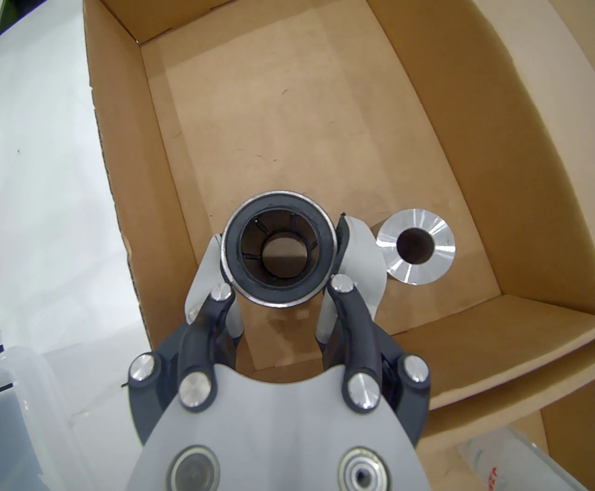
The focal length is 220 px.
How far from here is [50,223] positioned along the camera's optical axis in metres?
0.195

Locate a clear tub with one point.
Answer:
(27, 418)

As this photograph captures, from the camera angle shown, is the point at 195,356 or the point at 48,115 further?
the point at 48,115

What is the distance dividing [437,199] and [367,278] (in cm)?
10.3

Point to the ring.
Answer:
(231, 251)

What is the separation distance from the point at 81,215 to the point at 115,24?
0.164 metres

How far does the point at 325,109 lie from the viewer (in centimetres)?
16.7

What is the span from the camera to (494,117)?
11.1 centimetres

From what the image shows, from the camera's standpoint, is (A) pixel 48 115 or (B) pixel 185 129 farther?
(A) pixel 48 115

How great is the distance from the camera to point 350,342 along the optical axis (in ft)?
0.227

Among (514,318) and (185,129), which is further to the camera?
(185,129)

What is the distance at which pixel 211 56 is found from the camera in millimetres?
182

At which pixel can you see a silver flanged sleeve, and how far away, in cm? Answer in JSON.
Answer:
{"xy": [440, 236], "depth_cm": 10.5}

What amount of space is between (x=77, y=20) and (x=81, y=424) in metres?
0.410

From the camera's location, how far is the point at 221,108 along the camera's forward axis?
0.178 m

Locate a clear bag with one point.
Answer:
(501,455)

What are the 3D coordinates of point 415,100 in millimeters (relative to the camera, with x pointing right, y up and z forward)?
(95, 103, 159)

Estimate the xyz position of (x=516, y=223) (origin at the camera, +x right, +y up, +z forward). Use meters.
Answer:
(0.132, 0.008, 0.118)

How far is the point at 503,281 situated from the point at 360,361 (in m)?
0.145

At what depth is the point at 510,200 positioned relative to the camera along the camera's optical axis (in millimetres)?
118

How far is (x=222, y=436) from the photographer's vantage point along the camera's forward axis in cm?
4.9
